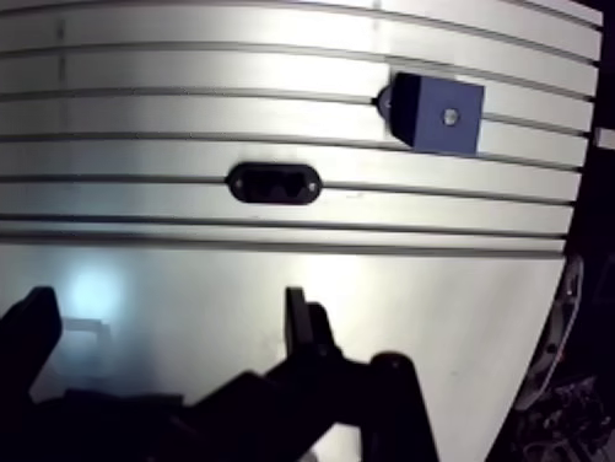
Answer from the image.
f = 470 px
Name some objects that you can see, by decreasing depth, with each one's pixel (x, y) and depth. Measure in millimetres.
1. black oval plastic part: [249, 182]; 513 mm
2. blue block: [426, 113]; 432 mm

